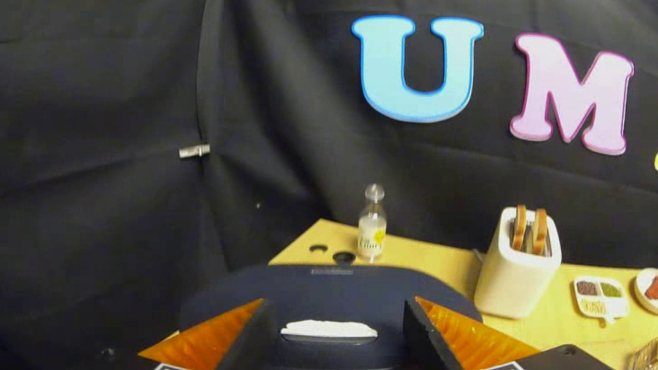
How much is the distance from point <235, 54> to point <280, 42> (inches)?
6.8
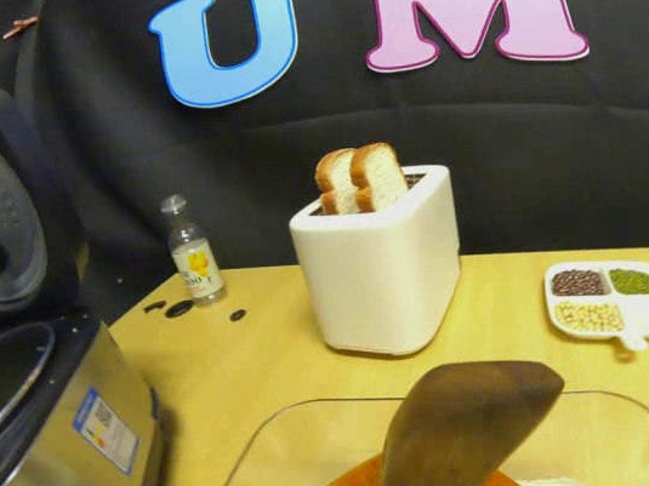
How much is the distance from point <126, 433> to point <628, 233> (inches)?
30.6
